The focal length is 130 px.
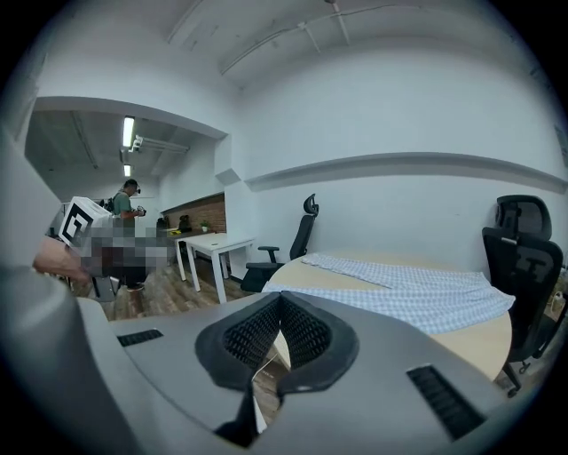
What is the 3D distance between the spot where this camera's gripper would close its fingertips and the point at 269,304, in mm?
16

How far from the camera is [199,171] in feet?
8.000

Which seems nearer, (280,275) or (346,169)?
(280,275)

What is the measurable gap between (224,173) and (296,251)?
54.50 inches

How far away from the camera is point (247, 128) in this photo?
1.587 meters

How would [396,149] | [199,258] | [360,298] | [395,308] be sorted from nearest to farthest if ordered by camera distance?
[395,308]
[360,298]
[396,149]
[199,258]

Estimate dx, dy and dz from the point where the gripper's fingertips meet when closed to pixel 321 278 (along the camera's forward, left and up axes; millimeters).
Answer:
(434, -178, -173)

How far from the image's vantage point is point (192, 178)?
263.2 cm

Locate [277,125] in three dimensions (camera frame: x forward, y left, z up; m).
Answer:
(1.351, 0.050, 1.158)

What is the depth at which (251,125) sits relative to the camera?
154.3 cm

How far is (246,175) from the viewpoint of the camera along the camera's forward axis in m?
1.667

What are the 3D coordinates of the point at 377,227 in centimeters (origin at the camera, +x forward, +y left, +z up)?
(107.1, -87.0, -2.1)

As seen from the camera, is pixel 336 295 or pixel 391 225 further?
pixel 391 225

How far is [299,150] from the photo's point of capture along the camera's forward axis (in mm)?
1259

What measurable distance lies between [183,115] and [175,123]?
167 mm

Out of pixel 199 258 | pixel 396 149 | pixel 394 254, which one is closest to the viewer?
pixel 394 254

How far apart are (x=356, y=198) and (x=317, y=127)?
2.604ft

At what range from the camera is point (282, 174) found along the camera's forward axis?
1538mm

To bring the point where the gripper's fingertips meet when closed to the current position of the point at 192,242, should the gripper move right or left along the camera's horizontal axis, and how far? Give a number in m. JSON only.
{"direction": "left", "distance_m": 1.066}

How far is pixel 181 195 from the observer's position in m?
3.034

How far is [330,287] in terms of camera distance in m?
0.465

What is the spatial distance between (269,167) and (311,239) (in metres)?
0.942

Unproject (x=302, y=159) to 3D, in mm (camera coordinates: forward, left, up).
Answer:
(1255, -204, 660)

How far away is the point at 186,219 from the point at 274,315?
390.6cm

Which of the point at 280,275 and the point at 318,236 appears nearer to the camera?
the point at 280,275

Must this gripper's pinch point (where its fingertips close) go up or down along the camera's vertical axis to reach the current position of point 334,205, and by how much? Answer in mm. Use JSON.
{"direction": "up", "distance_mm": 250}

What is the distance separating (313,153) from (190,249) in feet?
6.060
